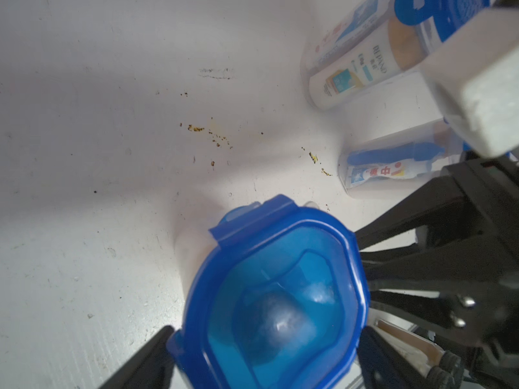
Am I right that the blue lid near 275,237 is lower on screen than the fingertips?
No.
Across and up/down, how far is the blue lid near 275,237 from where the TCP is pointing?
Shift it 0.007 m right and 0.041 m up.
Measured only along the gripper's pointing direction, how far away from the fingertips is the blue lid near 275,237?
That'd be 0.008 m.
